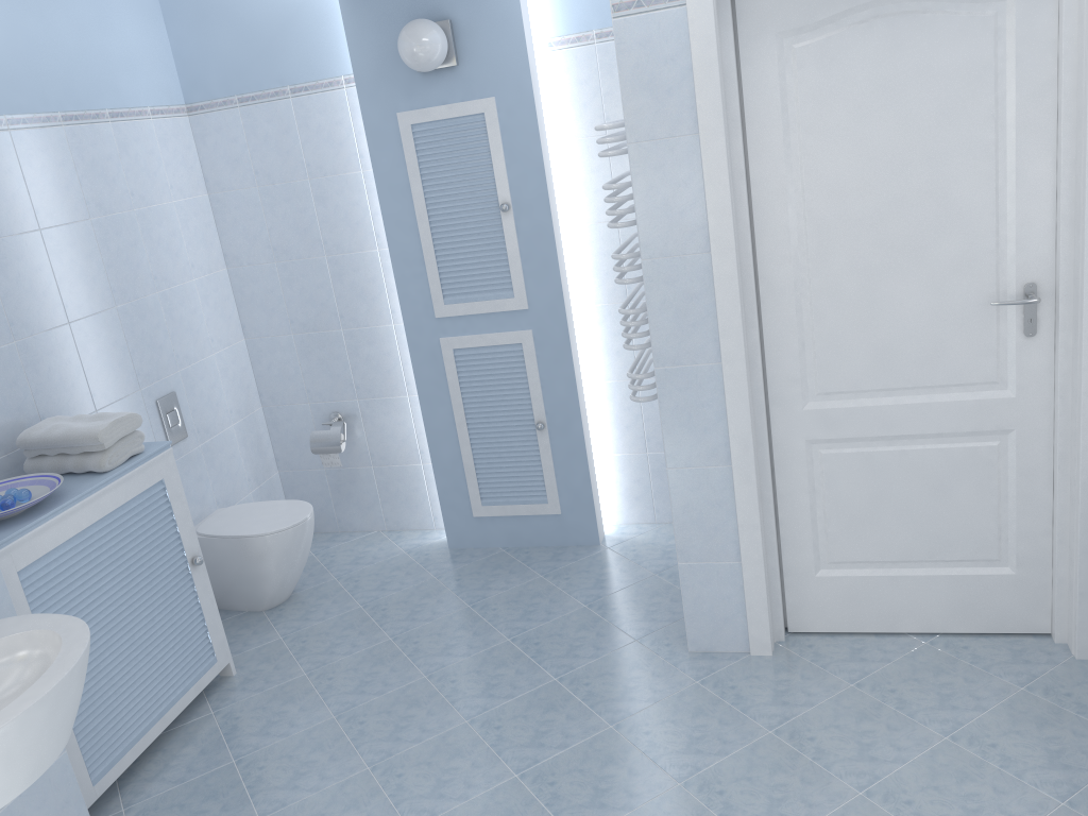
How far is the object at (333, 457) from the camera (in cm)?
433.5
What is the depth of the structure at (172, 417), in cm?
384.8
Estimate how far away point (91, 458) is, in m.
3.042
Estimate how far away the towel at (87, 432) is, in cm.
305.9
